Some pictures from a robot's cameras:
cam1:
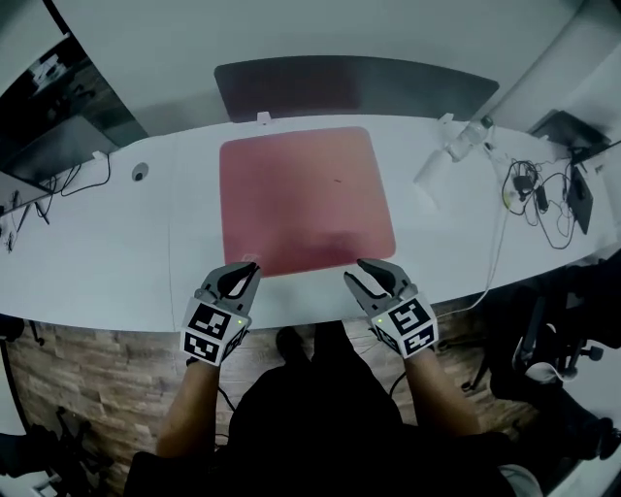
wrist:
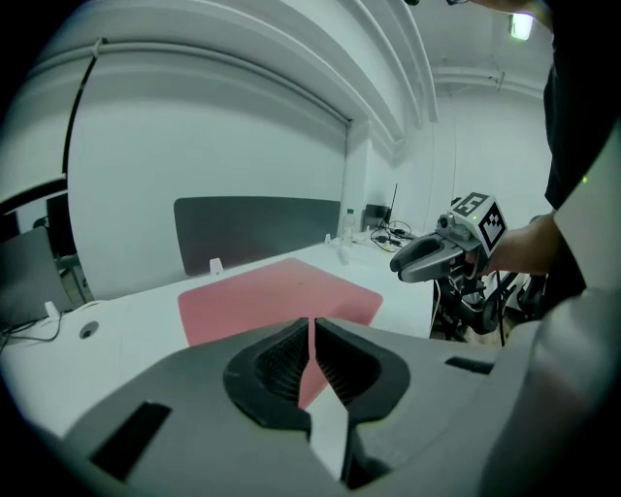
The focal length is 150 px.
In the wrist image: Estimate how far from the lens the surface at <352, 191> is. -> 1272 millimetres.
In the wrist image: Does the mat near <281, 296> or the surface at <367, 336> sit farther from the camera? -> The mat near <281, 296>.
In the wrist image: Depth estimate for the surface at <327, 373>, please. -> 86 millimetres.
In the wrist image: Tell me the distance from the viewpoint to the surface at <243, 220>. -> 468 millimetres.
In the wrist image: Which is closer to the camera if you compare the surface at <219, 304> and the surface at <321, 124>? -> The surface at <219, 304>.
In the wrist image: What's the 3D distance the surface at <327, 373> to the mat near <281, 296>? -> 313 millimetres.
